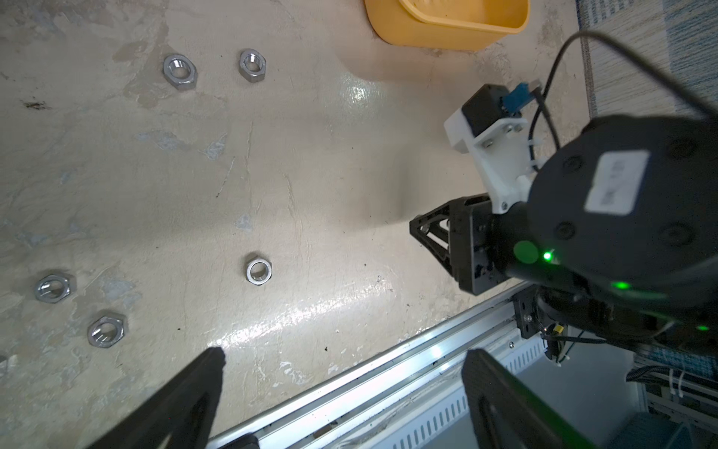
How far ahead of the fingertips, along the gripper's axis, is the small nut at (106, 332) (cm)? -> about 7.6 centimeters
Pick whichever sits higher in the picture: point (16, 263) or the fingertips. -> point (16, 263)
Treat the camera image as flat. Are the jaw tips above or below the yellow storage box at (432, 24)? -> below
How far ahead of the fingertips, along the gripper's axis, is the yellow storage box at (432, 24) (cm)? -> about 27.0 centimeters
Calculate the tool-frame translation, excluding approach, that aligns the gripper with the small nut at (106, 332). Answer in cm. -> 19.1 centimeters left; 7.7 centimeters down
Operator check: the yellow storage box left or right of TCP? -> right
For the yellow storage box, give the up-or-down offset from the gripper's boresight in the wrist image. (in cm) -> 14.1 centimeters up
